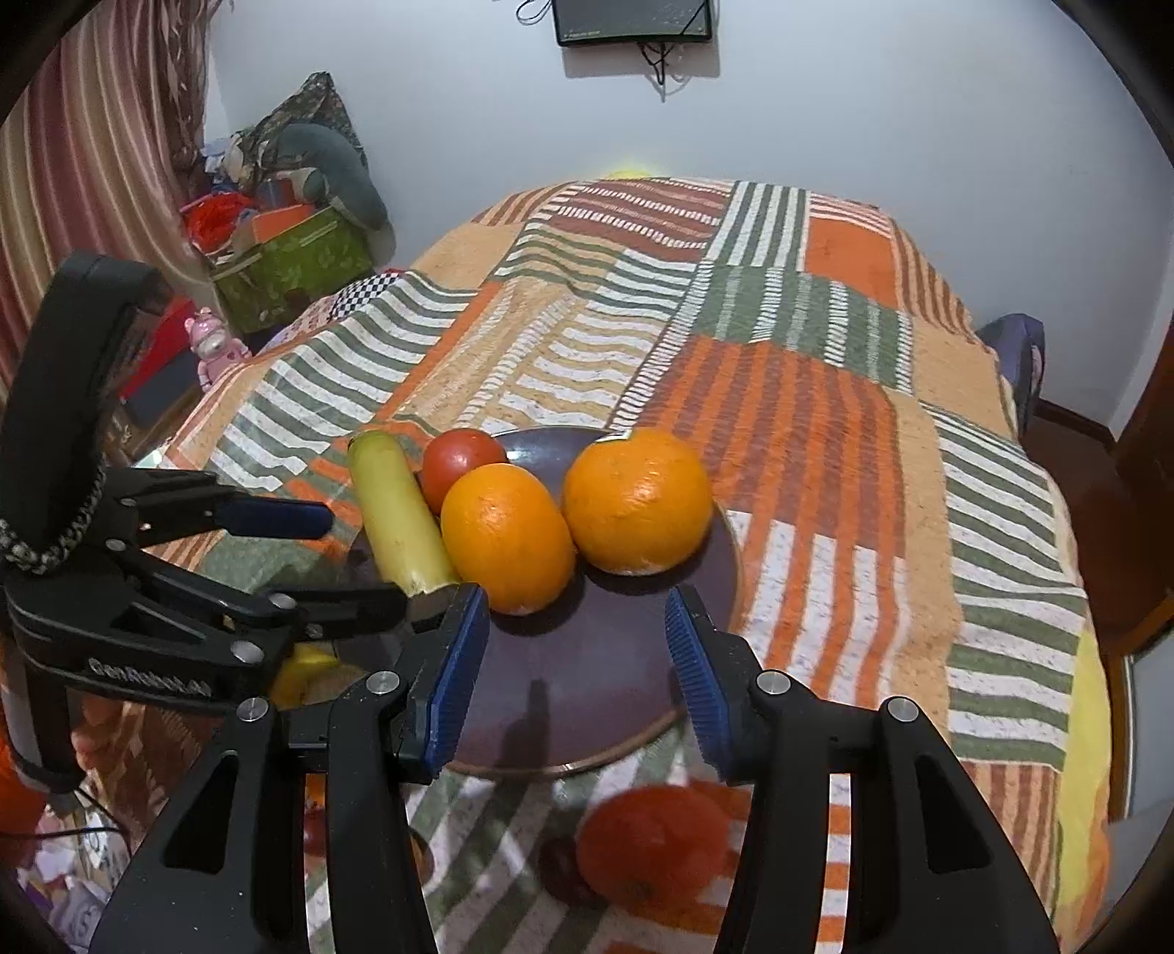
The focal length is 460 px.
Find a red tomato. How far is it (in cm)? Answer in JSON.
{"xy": [458, 452], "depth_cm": 21.8}
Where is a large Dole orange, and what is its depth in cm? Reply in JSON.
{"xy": [637, 494], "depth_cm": 17.6}
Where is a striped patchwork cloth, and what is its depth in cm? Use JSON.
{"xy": [776, 326], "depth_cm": 34.0}
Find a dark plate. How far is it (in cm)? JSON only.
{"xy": [577, 684], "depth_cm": 17.2}
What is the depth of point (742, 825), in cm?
12.2
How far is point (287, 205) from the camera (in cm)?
104.3
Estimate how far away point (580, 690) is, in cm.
16.9
